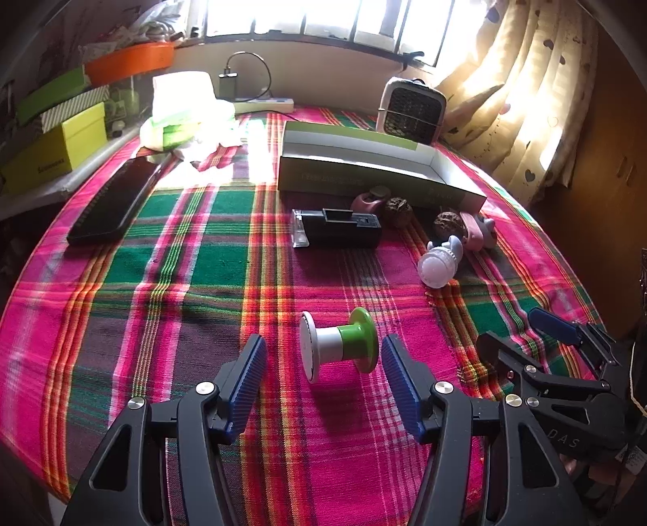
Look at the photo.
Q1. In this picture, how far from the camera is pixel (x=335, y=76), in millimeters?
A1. It's about 537 millimeters away.

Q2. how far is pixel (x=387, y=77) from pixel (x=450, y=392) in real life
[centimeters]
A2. Roughly 79.3 centimeters in a straight line.

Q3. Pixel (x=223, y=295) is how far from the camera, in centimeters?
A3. About 14.2 centimeters from the camera.

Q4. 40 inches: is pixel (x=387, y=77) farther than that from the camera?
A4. no

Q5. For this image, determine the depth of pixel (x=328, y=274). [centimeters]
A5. 16.7 centimeters, roughly.

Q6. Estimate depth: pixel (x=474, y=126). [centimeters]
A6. I'd say 56.7 centimeters.

